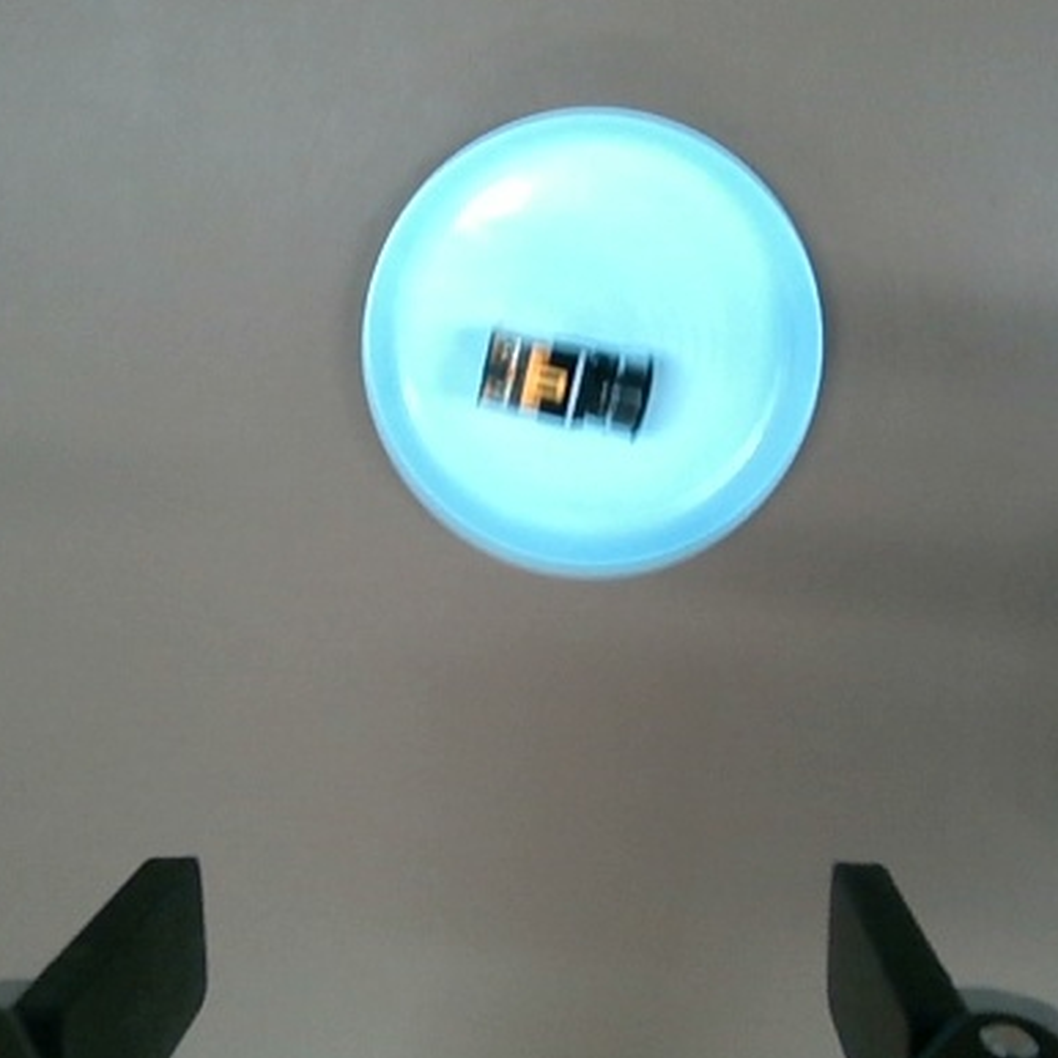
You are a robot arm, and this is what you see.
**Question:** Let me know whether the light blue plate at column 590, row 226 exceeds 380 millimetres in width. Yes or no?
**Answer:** No.

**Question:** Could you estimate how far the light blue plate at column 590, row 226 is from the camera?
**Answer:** Roughly 427 millimetres.

